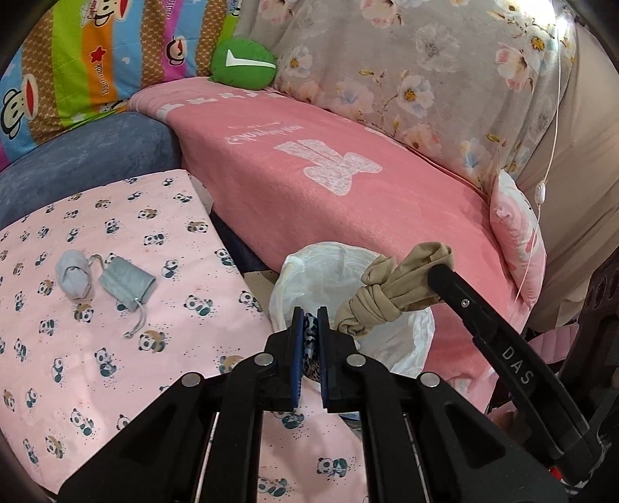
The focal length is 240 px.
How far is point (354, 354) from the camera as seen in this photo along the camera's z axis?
0.080 m

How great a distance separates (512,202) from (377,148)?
0.489 meters

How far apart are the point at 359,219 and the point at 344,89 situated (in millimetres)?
805

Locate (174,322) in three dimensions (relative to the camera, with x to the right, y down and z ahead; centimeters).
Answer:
(-16.2, 8.4, 24.3)

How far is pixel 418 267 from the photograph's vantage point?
160 millimetres

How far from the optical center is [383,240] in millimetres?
417

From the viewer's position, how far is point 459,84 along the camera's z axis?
600 millimetres

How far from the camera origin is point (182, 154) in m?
0.691

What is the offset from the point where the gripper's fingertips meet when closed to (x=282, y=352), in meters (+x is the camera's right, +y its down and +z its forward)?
(-0.010, 0.004, -0.046)

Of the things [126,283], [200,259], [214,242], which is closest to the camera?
[126,283]

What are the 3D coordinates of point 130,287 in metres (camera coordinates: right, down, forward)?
(-0.223, 0.045, 0.233)

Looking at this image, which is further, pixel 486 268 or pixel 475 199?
pixel 475 199

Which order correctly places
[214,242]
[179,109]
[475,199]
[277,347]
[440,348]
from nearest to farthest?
1. [277,347]
2. [214,242]
3. [440,348]
4. [179,109]
5. [475,199]

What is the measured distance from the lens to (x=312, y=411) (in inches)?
8.66

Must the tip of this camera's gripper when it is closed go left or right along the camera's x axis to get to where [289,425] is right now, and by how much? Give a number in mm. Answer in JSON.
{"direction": "left", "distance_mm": 22}

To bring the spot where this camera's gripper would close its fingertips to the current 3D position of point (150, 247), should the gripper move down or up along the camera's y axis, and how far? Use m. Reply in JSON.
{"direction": "up", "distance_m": 0.041}

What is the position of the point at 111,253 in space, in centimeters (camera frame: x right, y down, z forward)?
(-29.8, 0.3, 26.5)

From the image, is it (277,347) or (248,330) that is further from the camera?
(248,330)

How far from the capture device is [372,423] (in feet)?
0.160

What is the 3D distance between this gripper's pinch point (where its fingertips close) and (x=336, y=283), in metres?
0.328

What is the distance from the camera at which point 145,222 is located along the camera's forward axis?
325 mm

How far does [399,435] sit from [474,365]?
1.580 ft

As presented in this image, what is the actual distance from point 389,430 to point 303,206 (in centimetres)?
43.8

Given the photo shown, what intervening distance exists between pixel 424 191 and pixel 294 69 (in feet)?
2.871

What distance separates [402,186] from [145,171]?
783mm

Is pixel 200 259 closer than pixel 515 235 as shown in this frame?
Yes

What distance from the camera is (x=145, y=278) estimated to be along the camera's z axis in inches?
9.67
